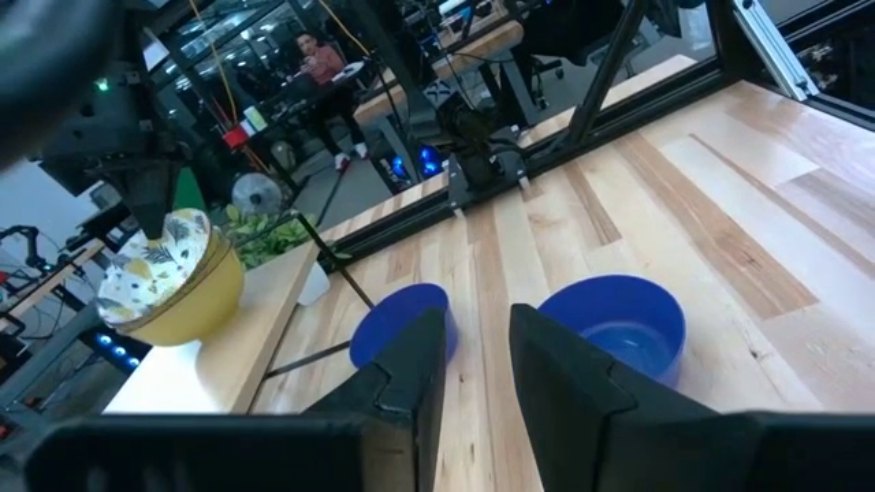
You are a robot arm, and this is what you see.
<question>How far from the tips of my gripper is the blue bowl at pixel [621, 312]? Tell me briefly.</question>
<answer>Close to 289 mm.</answer>
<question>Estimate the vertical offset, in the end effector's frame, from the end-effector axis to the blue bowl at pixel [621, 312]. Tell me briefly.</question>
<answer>You'd move 115 mm down.</answer>
